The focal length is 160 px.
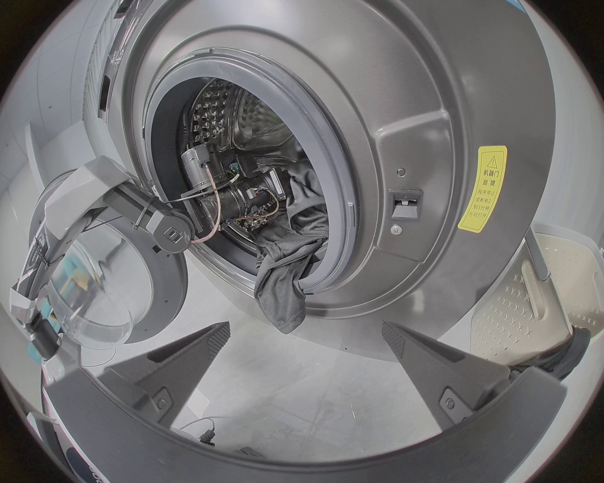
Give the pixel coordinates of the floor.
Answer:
(289, 374)

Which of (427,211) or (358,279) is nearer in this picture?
(427,211)

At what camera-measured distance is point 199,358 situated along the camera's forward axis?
0.062m

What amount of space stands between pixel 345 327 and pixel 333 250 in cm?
18.8

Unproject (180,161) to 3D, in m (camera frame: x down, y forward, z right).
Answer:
(-0.141, 0.228, -0.217)

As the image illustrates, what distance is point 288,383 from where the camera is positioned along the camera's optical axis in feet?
1.245

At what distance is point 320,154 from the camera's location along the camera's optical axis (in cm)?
9.5

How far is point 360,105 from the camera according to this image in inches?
2.76

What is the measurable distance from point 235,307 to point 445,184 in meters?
0.742

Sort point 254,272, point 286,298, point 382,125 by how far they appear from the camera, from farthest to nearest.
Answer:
point 254,272
point 286,298
point 382,125

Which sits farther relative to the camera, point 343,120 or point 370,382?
point 370,382

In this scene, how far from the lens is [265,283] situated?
0.253m

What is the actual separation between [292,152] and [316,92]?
13.79 inches

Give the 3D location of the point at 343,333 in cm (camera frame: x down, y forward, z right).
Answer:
(18.5, 29.4, 8.0)

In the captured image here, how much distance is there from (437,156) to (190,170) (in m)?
0.272

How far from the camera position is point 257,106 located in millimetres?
357

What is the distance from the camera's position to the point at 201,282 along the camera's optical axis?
800mm

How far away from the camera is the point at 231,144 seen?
17.73 inches

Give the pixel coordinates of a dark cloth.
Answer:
(563, 359)
